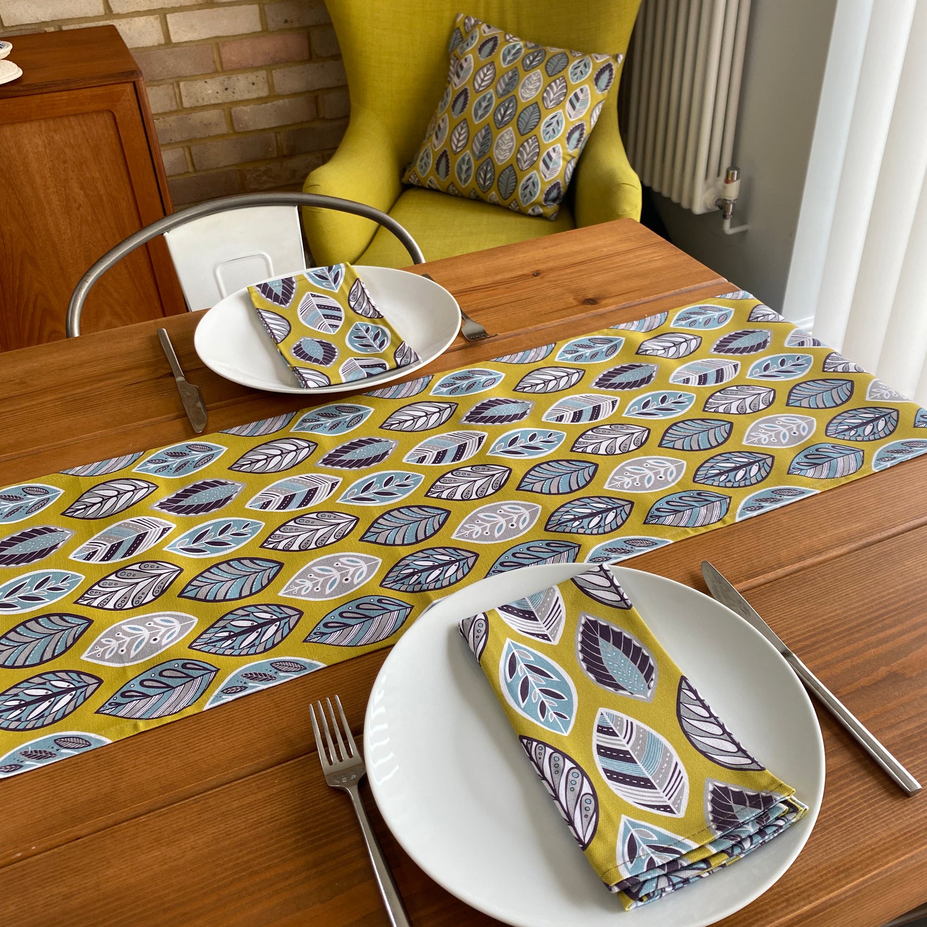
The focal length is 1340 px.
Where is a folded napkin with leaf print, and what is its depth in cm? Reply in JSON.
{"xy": [624, 740], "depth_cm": 86.6}
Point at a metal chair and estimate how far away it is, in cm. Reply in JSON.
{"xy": [228, 246], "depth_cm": 150.8}
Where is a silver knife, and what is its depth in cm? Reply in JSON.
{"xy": [809, 679], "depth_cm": 90.7}
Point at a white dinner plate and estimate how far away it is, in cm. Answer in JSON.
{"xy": [266, 364], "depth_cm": 118.9}
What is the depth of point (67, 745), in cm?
89.6
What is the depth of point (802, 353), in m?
1.181
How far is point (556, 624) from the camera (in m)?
0.924
